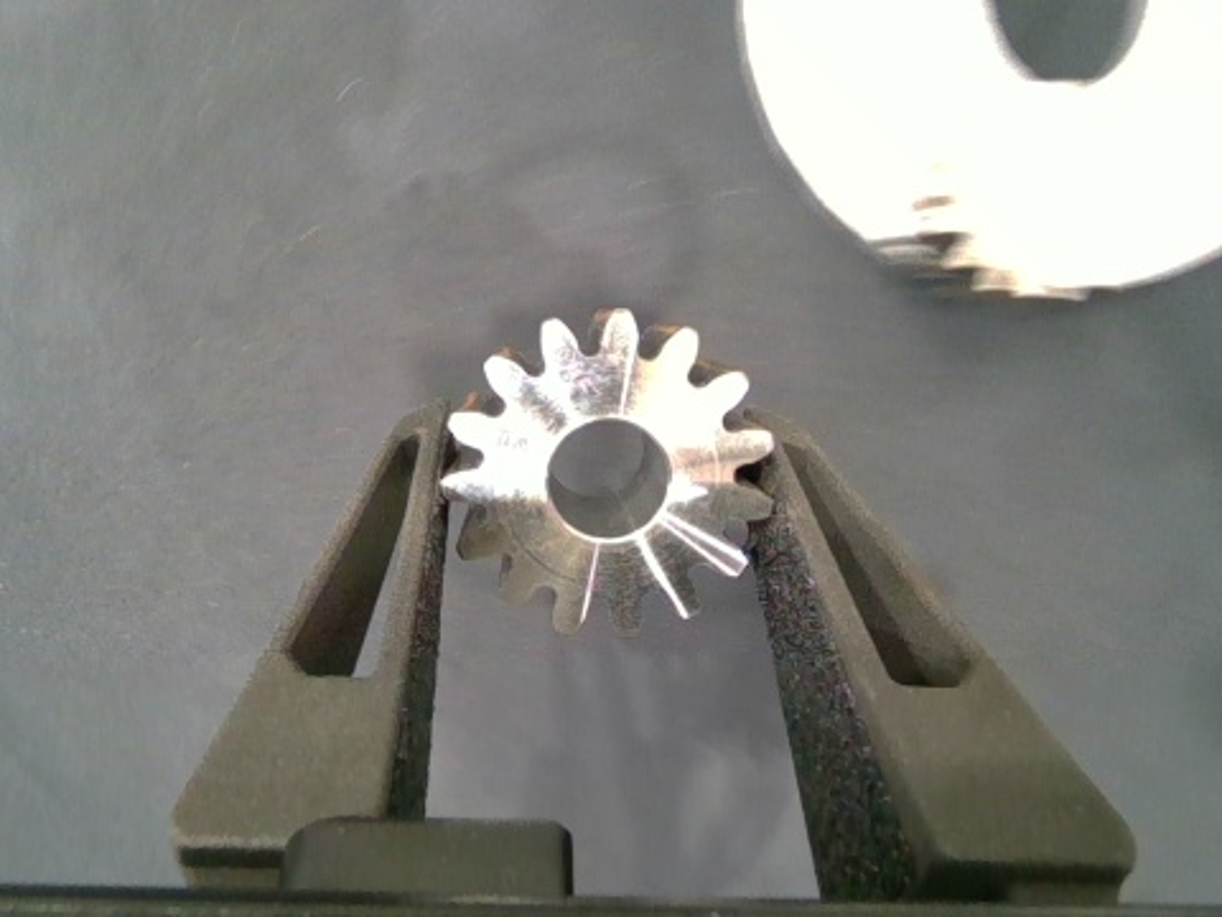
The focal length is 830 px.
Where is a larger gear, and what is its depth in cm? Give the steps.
Pixel: (607, 546)
Endpoints: (602, 314), (614, 622)
Apparent span = sqrt((614 - 602)^2 + (622 - 314)^2) = 308 px
Actual span: about 4.0 cm
Depth = focal length * actual span / apparent span = 830 * 4.0 / 308 = 10.8 cm
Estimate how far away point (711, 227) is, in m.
0.202
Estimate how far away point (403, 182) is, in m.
0.198
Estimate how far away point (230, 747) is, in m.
0.069
